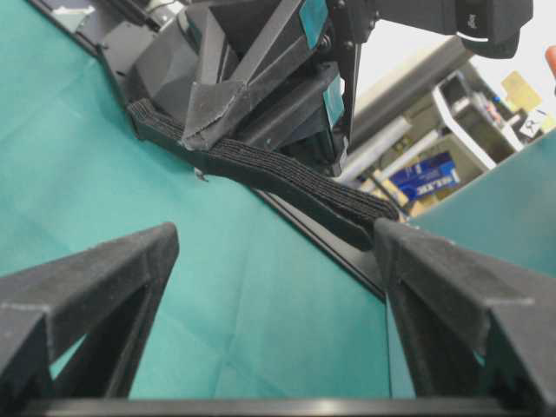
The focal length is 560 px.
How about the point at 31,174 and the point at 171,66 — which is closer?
the point at 31,174

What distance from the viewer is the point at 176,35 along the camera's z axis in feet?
1.812

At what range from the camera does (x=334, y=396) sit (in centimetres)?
53.9

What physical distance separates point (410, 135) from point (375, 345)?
1192 millimetres

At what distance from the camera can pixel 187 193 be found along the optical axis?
55.4 centimetres

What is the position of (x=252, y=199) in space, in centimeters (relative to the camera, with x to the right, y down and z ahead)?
(-1.5, -1.1, 62.9)

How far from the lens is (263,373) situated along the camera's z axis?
492 mm

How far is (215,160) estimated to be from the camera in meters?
0.203

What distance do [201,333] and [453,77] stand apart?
4.543ft

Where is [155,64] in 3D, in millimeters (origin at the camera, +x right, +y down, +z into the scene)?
(-103, -136, 561)

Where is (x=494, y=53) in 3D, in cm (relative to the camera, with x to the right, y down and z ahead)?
(11.3, -7.8, 29.6)

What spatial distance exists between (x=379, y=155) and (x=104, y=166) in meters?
1.333

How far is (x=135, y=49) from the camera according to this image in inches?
23.36

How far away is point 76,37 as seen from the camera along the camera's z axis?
1.846 feet

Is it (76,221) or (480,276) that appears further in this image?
(76,221)

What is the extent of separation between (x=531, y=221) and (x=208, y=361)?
0.383m

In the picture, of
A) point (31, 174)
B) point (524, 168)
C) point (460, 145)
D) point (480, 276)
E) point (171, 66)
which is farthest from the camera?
point (460, 145)

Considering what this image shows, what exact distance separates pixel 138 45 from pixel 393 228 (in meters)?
0.513

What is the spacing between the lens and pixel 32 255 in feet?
1.296

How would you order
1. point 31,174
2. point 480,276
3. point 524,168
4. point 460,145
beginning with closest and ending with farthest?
point 480,276, point 31,174, point 524,168, point 460,145

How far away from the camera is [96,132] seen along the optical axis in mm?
512
